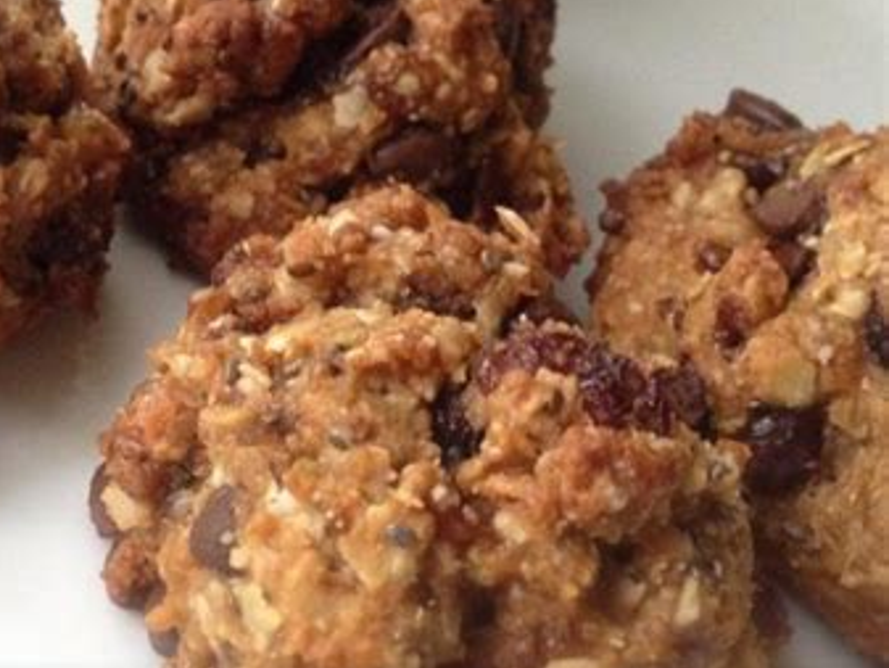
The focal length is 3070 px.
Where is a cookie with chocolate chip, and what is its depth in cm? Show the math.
Position in the image: (328, 54)
Edges: (101, 38), (544, 69)
Span in pixels = sqrt((544 - 101)^2 + (69 - 38)^2) = 444 px
Physical span ≈ 4.8 cm
Distance = focal length * physical span / span in pixels = 3070 * 4.8 / 444 = 33.2 cm
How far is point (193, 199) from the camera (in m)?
0.332
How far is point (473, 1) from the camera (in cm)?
33.3
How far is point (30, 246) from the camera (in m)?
0.319
